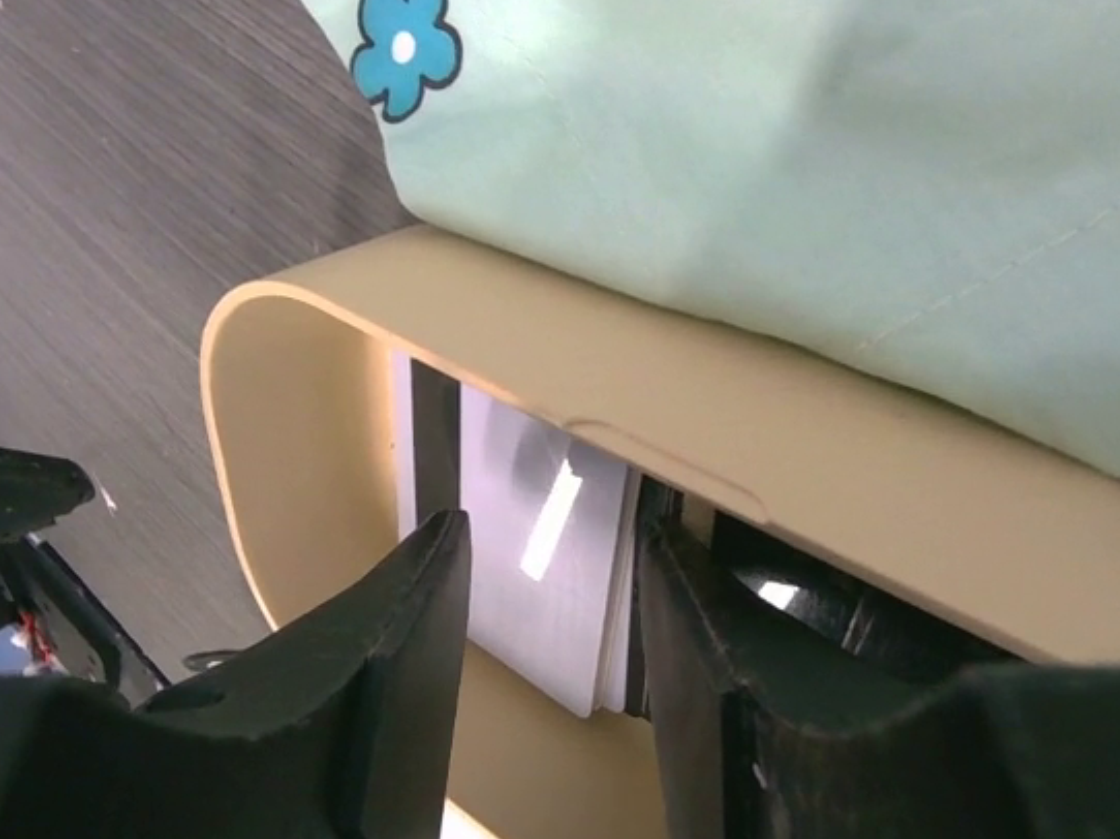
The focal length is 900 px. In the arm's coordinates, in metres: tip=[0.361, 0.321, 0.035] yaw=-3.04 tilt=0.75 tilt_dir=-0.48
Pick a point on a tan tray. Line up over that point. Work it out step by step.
Tan tray: at (1085, 567)
Going straight down, the gripper lands at: (571, 516)
Error right in the image: about 0.075 m
Error up in the image: about 0.033 m (as if seen from straight overhead; perspective puts the point's pixel below the landing spot)
Image right, in the arm's axes = (cos(yaw), sin(yaw)) = (cos(-3.04), sin(-3.04)) = (-0.995, -0.101)
Image up, in the arm's axes = (-sin(yaw), cos(yaw)) = (0.101, -0.995)
Move = error right * image right + error up * image up = 0.075 * (-0.995, -0.101) + 0.033 * (0.101, -0.995) = (-0.071, -0.040) m
Goal = tip + move = (0.361, 0.321) + (-0.071, -0.040) = (0.290, 0.281) m
Length of the move = sqrt((-0.071)^2 + (-0.040)^2) = 0.081 m
Lined up already (within 0.02 m)? 0.081 >= 0.02, so no
